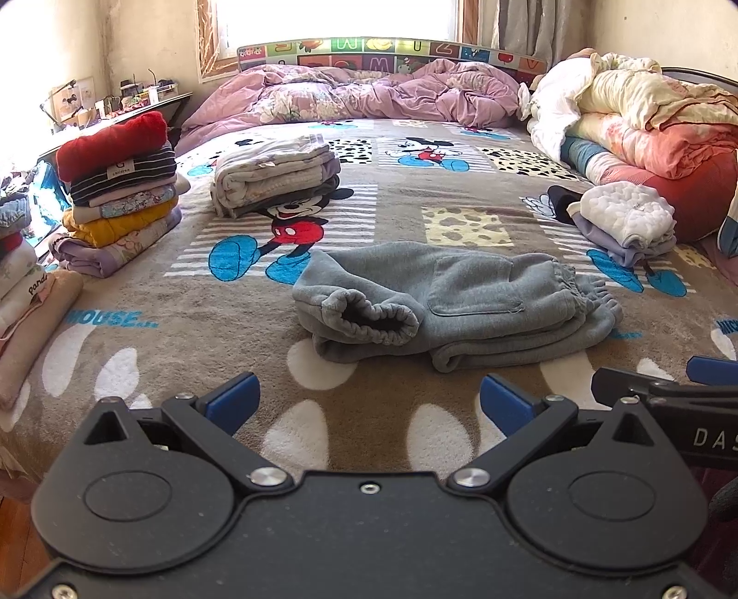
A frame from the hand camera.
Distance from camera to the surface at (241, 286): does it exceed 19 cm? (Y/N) Y
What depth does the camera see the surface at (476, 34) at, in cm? 139.8
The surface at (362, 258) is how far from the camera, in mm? 394
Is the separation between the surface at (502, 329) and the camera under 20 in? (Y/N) Y
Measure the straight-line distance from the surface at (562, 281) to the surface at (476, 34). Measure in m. 1.794
